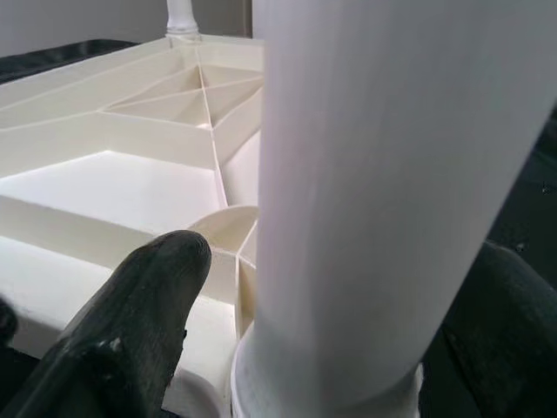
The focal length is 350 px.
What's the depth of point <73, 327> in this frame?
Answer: 2.3 inches
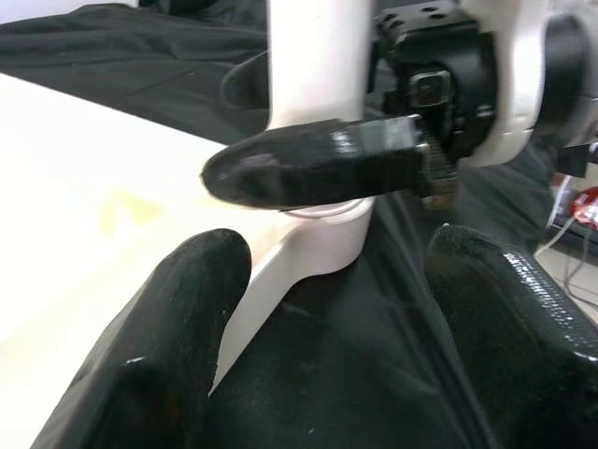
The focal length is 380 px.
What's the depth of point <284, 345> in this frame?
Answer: 5.8 inches
